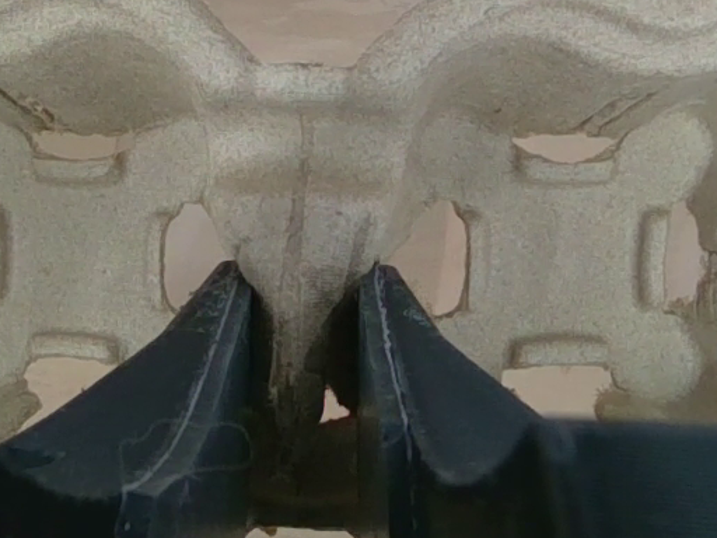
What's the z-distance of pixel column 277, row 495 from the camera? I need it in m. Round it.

0.13

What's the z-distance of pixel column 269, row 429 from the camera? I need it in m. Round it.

0.13

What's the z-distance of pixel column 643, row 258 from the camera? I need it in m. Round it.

0.18

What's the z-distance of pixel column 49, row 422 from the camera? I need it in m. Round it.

0.08

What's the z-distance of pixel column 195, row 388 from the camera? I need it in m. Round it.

0.09

